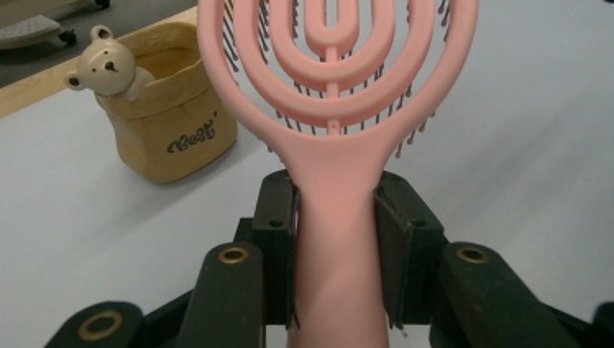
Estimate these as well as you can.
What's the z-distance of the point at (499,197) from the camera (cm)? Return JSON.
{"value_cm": 22.5}
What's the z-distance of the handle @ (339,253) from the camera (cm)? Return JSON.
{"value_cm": 7.7}
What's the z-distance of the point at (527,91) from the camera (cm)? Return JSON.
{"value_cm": 28.7}
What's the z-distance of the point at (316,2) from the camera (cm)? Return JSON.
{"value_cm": 8.6}
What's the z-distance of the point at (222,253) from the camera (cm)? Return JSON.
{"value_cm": 6.6}
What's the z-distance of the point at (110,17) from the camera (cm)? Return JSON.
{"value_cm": 171.3}
